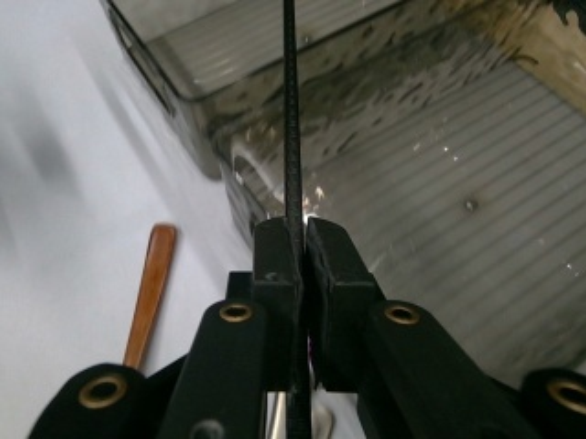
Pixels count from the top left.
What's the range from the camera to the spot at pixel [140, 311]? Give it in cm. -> roughly 21.2 cm
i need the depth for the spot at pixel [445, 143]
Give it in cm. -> roughly 27.5 cm
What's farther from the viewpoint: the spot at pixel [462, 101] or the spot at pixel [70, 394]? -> the spot at pixel [462, 101]
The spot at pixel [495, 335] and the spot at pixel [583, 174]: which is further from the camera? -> the spot at pixel [583, 174]
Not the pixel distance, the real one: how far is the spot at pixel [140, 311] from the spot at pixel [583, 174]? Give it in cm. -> roughly 28.3 cm
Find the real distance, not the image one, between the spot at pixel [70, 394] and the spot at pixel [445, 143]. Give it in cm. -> roughly 27.0 cm
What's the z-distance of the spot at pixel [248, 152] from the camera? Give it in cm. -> roughly 19.7 cm
